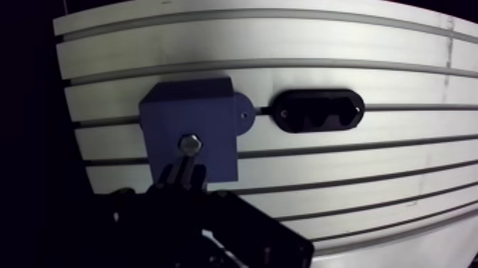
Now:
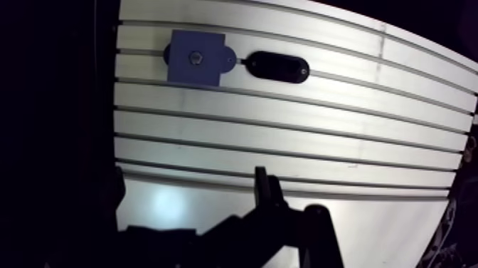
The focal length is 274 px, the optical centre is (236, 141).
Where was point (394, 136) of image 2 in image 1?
[457, 159]
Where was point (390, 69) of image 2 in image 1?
[459, 80]
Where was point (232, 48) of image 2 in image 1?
[246, 94]
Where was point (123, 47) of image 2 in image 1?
[82, 119]
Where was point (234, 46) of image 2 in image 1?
[247, 90]
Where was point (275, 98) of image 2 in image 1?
[317, 150]
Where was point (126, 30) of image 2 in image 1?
[77, 93]
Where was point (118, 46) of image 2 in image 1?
[74, 119]
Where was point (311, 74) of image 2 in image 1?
[365, 110]
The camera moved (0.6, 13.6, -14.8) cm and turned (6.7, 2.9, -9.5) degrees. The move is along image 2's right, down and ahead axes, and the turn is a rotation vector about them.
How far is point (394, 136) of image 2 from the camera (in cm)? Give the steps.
Match in image 1: (457, 159)
Lens distortion: too large to triangulate
Depth by eye ≈ 48.8 cm
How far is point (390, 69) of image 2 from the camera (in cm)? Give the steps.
Match in image 1: (459, 80)
Lens distortion: too large to triangulate
Depth by eye ≈ 44.3 cm
